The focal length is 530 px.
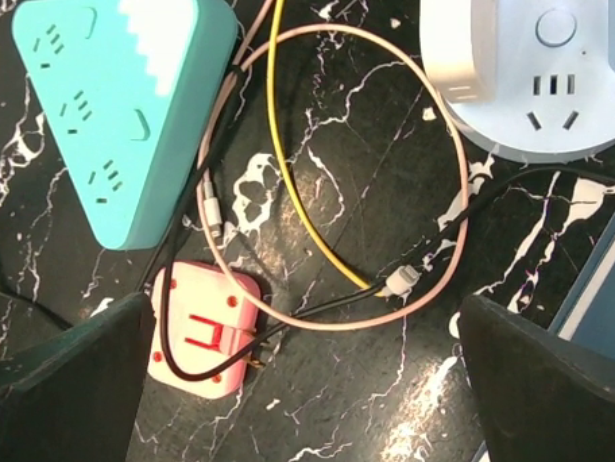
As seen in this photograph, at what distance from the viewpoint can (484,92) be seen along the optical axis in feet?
0.636

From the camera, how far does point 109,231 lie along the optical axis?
0.892 feet

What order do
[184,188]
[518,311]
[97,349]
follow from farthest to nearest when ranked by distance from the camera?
[184,188], [518,311], [97,349]

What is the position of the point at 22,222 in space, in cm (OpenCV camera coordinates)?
(-17.9, -0.5, 33.0)

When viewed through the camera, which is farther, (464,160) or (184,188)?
(184,188)

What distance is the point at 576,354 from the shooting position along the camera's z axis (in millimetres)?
97

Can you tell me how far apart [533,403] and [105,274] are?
0.265 m

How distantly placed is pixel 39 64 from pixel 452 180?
22.9cm

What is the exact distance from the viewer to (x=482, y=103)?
0.216 m

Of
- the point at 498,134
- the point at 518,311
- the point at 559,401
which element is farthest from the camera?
the point at 518,311

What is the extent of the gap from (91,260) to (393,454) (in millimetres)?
202

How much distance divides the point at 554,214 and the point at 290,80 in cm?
14.5

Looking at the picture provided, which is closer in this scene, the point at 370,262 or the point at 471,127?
the point at 471,127

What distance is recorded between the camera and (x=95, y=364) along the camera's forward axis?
0.362ft

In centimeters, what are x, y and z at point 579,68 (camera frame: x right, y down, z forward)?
(10.7, -6.4, 20.6)

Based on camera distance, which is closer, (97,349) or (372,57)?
(97,349)

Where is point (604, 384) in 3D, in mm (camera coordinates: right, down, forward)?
(47, 24, 82)

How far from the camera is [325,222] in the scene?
10.56 inches

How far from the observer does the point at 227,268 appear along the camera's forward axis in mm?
260

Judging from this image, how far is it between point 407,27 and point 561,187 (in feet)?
0.344

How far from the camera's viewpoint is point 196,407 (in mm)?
289

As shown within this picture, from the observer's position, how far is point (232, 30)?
257 millimetres

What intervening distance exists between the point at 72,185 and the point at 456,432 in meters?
0.255
